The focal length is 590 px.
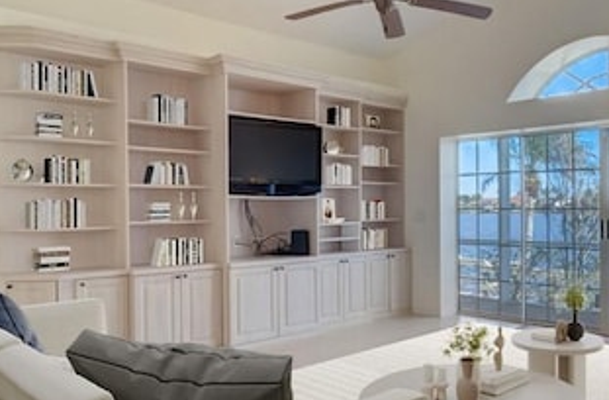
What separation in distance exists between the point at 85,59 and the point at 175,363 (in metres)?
4.26

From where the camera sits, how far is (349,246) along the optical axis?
22.4ft

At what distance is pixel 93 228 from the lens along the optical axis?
17.0 ft

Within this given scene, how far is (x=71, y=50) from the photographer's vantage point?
498 centimetres

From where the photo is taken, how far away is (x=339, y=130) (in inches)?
262

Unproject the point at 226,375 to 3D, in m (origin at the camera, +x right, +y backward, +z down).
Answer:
(-0.17, -1.45, 0.41)

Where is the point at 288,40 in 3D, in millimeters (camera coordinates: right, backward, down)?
(-115, -6481, -1676)

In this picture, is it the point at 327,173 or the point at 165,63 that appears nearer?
the point at 165,63

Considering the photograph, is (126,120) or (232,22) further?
(232,22)

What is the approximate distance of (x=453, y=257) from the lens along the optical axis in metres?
6.77

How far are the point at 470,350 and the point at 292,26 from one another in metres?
4.43

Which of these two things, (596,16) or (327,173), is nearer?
(596,16)

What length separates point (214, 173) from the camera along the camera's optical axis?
5.65 metres

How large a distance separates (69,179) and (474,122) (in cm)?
388

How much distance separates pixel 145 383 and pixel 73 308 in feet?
7.90

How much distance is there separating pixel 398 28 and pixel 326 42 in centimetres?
300

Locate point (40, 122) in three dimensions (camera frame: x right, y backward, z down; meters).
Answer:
(-1.92, -4.99, -0.57)

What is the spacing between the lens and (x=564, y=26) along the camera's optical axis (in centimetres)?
548

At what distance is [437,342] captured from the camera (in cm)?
535

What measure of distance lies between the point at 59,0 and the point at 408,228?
406 cm

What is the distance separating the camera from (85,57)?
5.19 m
